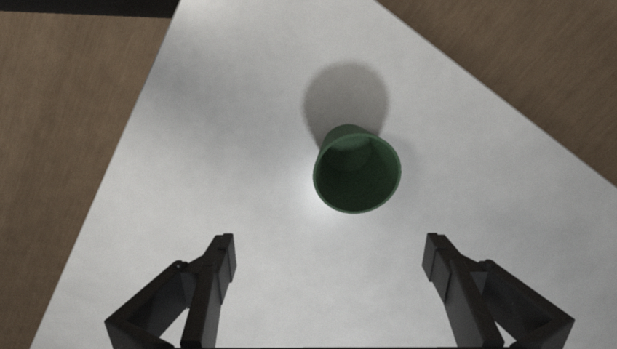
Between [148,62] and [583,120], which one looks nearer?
[148,62]

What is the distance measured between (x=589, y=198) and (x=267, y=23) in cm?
48.0

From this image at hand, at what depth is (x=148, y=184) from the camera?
42.7cm

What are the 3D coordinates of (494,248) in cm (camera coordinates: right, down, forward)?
(27.2, 10.8, 48.1)

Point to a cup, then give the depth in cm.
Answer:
[356,170], 41.8 cm

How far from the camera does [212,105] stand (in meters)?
0.386

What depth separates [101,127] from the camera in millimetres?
1118

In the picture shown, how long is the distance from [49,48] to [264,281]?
3.440 feet

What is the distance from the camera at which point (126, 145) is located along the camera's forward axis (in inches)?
15.94

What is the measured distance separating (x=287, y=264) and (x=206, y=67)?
291mm

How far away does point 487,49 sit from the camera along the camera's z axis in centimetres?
103.8

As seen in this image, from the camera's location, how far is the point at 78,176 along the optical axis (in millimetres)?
1191

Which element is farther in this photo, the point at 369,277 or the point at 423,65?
the point at 369,277

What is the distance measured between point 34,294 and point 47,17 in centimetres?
115.4

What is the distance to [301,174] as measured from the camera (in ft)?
1.395

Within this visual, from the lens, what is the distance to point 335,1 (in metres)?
0.343

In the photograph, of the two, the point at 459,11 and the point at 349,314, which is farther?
the point at 459,11

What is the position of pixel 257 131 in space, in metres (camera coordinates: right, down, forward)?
(-0.062, -0.052, 0.401)
